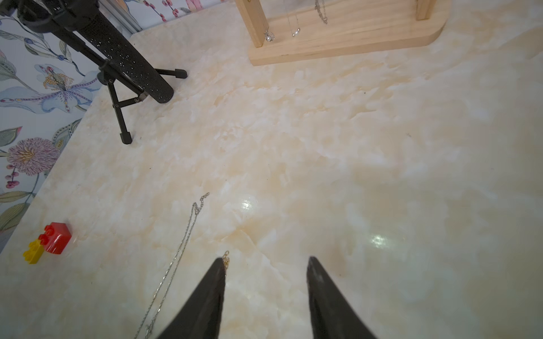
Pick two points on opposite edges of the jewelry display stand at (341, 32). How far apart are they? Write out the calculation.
Actual size ≈ 23.0 cm
Edge pixels: (249, 32), (440, 32)
Apparent size = 440 - 249 = 191 px
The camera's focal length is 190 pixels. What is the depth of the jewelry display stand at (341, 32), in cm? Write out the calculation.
Distance = focal length × actual size / apparent size = 190 × 23.0 / 191 = 22.9 cm
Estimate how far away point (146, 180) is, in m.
0.31
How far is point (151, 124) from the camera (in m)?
0.37
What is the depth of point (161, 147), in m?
0.33
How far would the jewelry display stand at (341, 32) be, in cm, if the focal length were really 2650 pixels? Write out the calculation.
Distance = focal length × actual size / apparent size = 2650 × 23.0 / 191 = 319.1 cm
